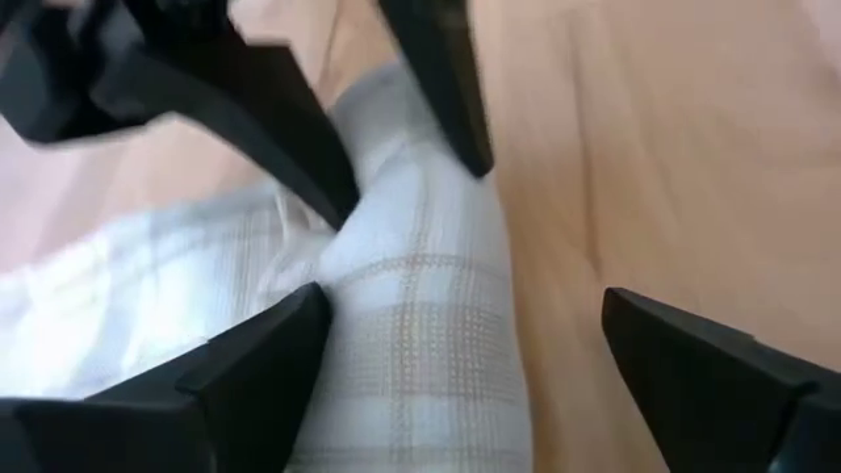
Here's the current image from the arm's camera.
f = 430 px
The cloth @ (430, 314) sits 0.017 meters from the gripper's fingertips.
